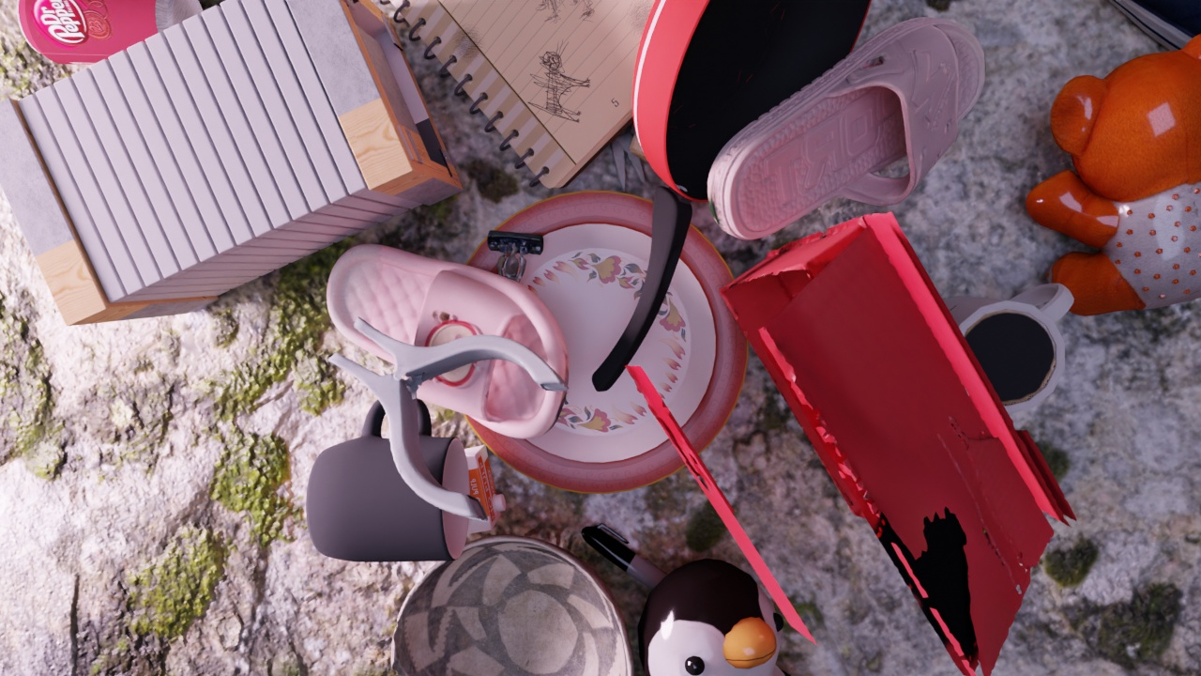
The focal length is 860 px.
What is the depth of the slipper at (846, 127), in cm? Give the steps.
Edges: (724, 232), (982, 50)
Actual size across the view ≈ 20.6 cm
Size in pixels = √((982 - 724)² + (232 - 50)²) = 316 px
Depth = focal length × actual size / size in pixels = 860 × 20.6 / 316 = 56.1 cm
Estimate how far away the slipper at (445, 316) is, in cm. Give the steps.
Edges: (329, 275), (568, 378)
Actual size across the view ≈ 18.7 cm
Size in pixels = √((568 - 329)² + (378 - 275)²) = 260 px
Depth = focal length × actual size / size in pixels = 860 × 18.7 / 260 = 61.9 cm
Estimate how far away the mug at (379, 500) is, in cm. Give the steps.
Edges: (307, 483), (468, 483)
Actual size across the view ≈ 11.4 cm
Size in pixels = 468 - 307 = 161 px
Depth = focal length × actual size / size in pixels = 860 × 11.4 / 161 = 60.9 cm
